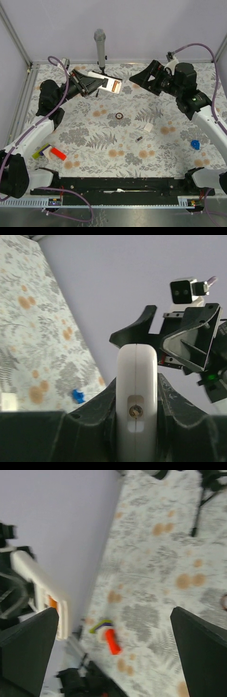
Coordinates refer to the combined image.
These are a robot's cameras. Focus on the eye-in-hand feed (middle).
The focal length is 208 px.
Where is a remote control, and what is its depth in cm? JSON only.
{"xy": [136, 377], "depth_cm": 8.1}
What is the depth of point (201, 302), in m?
0.353
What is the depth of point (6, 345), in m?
0.470
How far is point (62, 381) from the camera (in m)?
0.617
